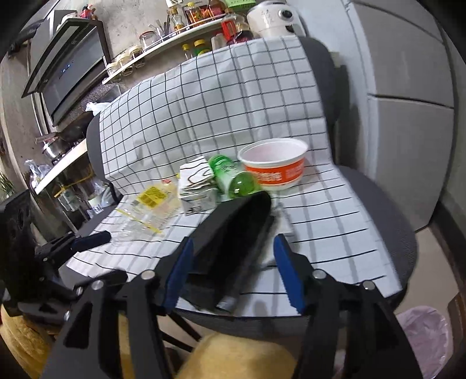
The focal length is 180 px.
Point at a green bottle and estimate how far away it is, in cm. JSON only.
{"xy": [236, 179], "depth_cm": 31.5}
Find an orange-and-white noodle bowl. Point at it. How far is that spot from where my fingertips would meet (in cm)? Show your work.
Where the fingertips would meet: at (233, 246), depth ≈ 12.9 cm
Orange-and-white noodle bowl: at (275, 168), depth ≈ 29.9 cm
Ahead = object depth - fingertip depth = 29.9 - 12.9 = 17.0 cm
Right of the fingertips ≈ 7.3 cm
Down from the fingertips ≈ -8.5 cm
Distance = sqrt(ahead^2 + right^2 + down^2) = sqrt(17.0^2 + 7.3^2 + (-8.5)^2) = 20.4 cm
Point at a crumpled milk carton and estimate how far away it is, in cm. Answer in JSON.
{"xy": [197, 187], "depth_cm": 32.5}
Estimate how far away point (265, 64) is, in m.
0.327
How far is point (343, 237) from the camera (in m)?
0.197
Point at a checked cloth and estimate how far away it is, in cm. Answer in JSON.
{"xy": [221, 96], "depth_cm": 37.1}
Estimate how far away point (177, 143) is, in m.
0.426
